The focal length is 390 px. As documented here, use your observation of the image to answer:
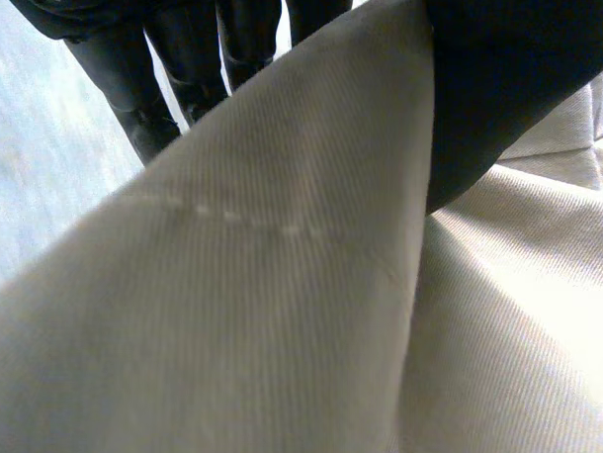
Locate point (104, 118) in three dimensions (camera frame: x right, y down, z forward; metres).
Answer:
(-0.306, -0.168, 0.602)

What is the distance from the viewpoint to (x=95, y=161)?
60.0 centimetres

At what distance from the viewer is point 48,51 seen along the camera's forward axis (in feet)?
1.847

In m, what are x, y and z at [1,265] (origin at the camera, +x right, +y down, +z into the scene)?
(-0.431, 0.056, 0.556)

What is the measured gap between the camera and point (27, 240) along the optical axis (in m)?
0.567

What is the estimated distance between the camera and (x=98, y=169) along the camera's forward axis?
0.603 meters

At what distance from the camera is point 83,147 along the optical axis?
1.942 feet

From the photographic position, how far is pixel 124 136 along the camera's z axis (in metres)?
0.617

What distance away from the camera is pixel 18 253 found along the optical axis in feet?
1.850

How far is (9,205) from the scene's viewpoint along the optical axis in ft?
1.821

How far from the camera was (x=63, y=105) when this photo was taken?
1.891ft

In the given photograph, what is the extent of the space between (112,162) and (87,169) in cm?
3.7

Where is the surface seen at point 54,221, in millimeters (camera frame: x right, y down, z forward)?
(-370, -8, 581)
